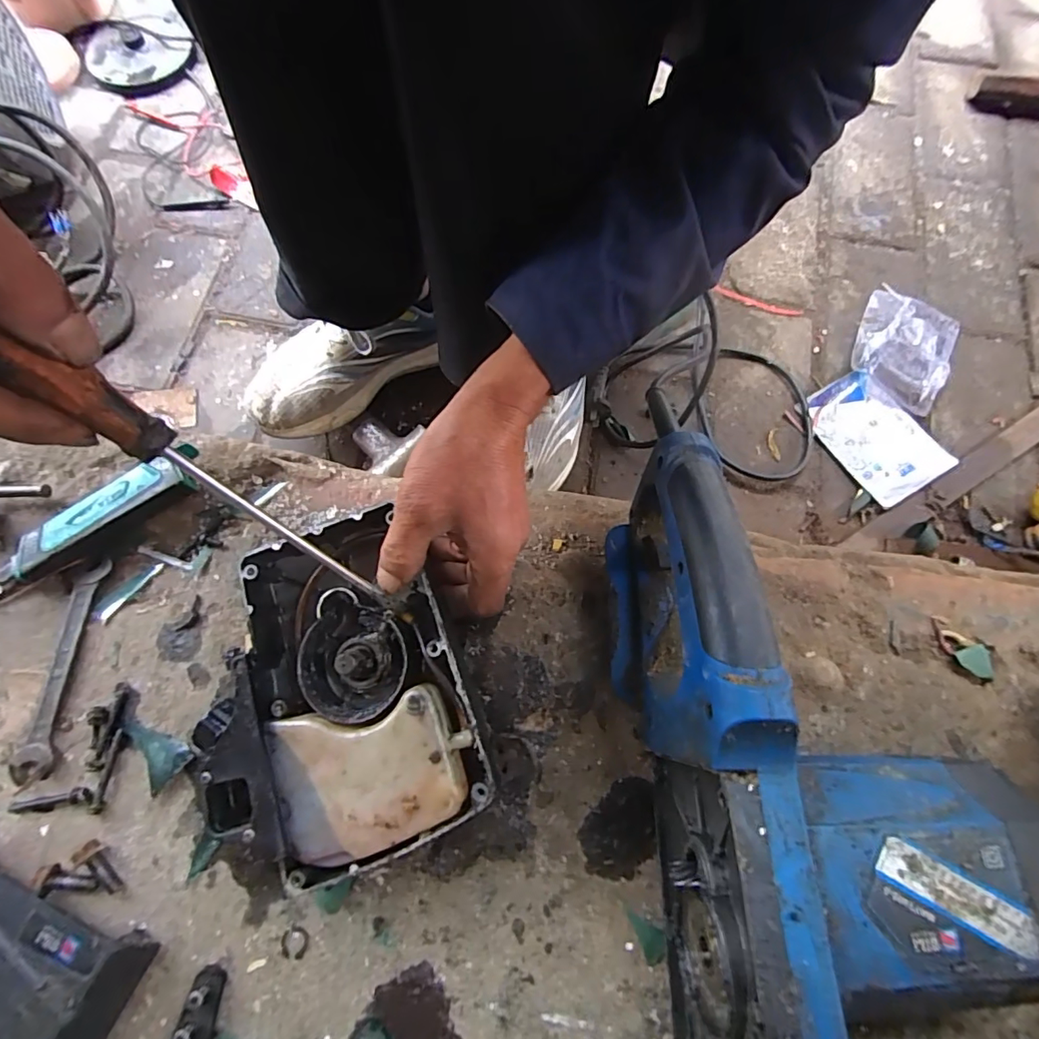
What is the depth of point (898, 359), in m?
0.587
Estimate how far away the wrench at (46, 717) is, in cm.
33.2
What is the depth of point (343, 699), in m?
0.272
